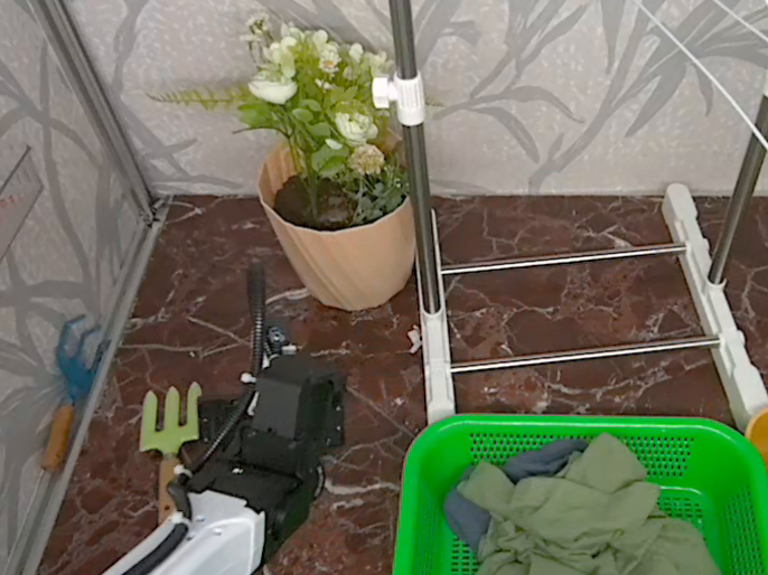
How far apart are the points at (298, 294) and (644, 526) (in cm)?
56.6
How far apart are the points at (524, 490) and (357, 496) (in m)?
0.228
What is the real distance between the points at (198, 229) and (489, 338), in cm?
47.0
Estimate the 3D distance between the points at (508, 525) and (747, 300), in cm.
47.9
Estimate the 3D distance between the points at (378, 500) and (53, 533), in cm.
36.0
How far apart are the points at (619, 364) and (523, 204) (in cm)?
31.1
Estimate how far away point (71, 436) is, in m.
1.012
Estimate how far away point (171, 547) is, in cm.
54.4
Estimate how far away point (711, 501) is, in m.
0.919
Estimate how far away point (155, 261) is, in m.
1.168
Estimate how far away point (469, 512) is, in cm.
86.9
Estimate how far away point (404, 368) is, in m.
1.044
